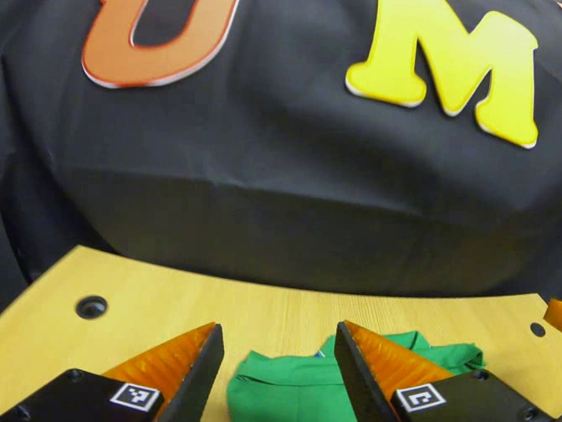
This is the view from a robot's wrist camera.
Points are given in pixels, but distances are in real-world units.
point (156, 360) distance from point (314, 396) - 22.2 centimetres.
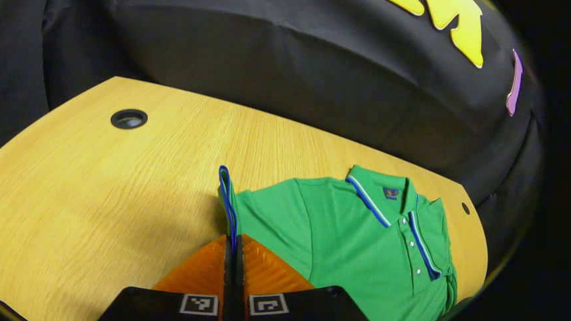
point (297, 279) distance from point (181, 219) - 10.4 centimetres.
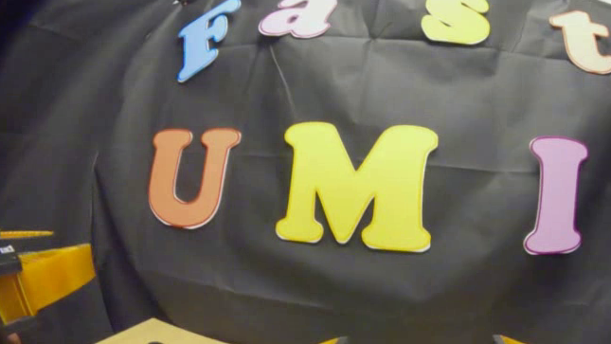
point (334, 216) distance from point (205, 123) - 47.7 centimetres.
